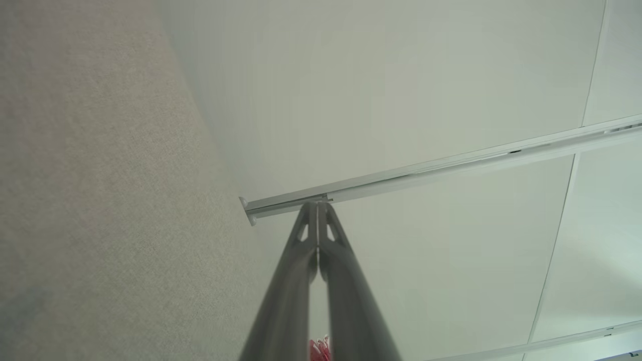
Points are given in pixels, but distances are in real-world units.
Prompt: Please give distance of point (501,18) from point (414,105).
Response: 269 millimeters

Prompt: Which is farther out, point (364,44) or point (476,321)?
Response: point (476,321)

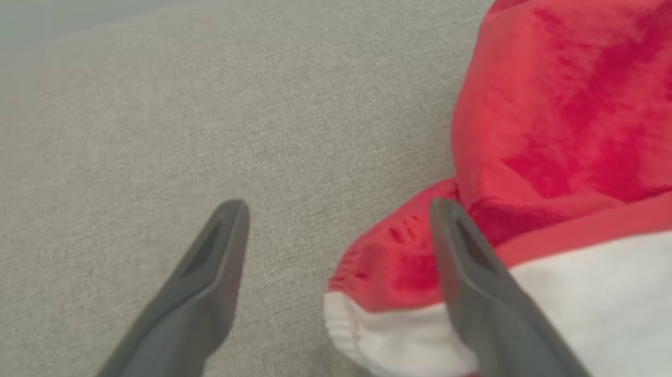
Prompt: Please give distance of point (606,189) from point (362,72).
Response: 162 millimeters

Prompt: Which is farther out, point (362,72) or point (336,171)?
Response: point (362,72)

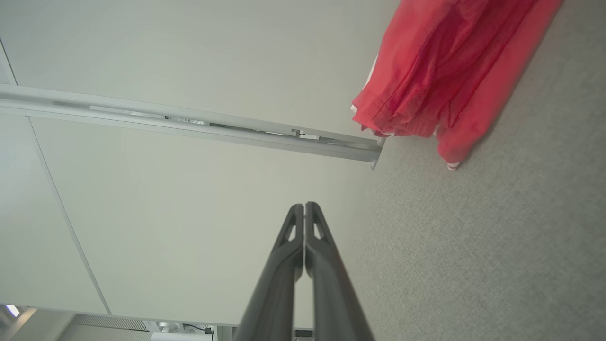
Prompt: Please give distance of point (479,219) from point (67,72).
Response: 920 millimeters

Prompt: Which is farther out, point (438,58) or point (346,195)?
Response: point (346,195)

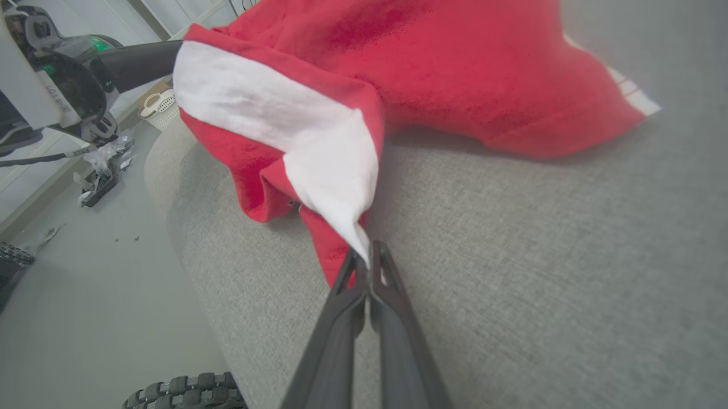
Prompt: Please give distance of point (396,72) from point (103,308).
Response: 1134 millimeters

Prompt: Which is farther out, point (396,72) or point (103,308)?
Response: point (103,308)

